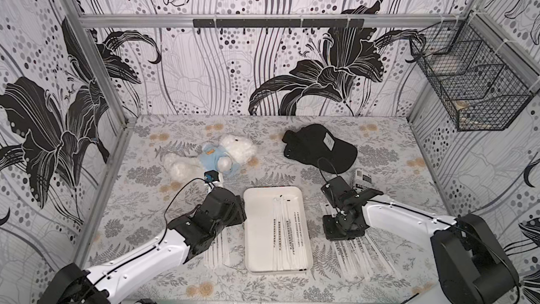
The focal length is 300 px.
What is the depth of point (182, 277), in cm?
85.4
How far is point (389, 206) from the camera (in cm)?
60.4
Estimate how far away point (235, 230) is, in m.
0.941
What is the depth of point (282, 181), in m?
1.058
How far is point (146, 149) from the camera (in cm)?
115.2
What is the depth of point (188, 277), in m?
0.853
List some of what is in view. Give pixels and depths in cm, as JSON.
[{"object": "black baseball cap", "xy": [314, 145], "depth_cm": 107.4}]
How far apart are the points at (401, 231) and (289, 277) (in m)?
0.388
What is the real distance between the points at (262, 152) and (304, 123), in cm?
22.6
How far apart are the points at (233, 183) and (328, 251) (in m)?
0.376
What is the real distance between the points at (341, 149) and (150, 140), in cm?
72.3
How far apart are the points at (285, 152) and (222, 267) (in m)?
0.462
